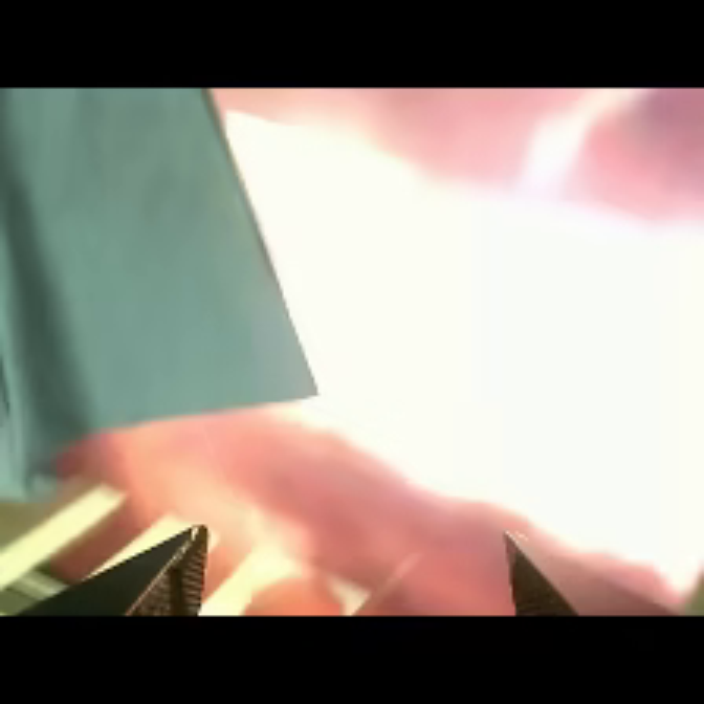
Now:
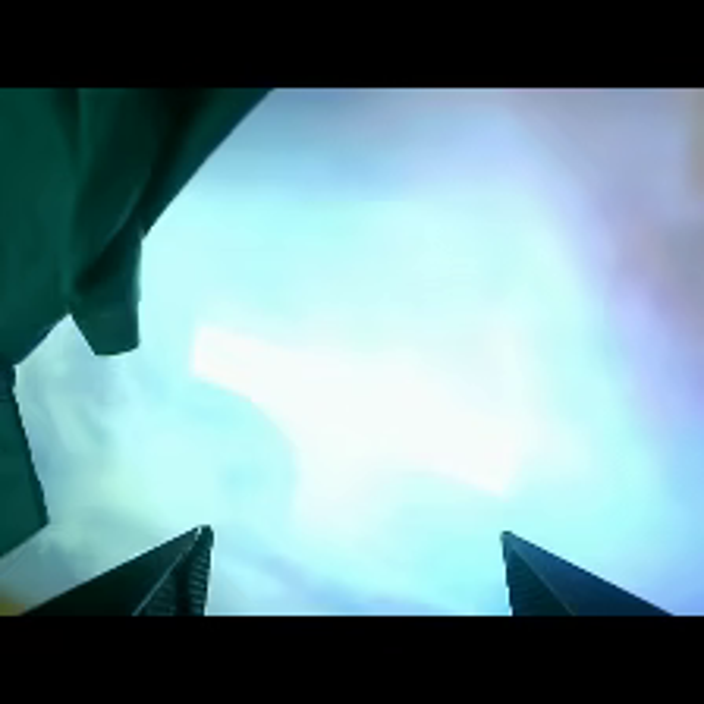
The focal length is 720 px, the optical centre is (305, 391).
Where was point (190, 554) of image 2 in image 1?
on the gripper
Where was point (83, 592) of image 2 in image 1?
on the gripper
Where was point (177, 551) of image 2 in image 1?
on the gripper
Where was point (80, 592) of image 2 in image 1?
on the gripper
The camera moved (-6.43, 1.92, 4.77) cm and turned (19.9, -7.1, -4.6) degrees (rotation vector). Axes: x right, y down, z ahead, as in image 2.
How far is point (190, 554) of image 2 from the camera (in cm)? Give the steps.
Match in image 1: it moves with the camera, so can't triangulate
Estimated depth ≈ 17.5 cm
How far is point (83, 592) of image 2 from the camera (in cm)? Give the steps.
Match in image 1: it moves with the camera, so can't triangulate
Estimated depth ≈ 14.5 cm
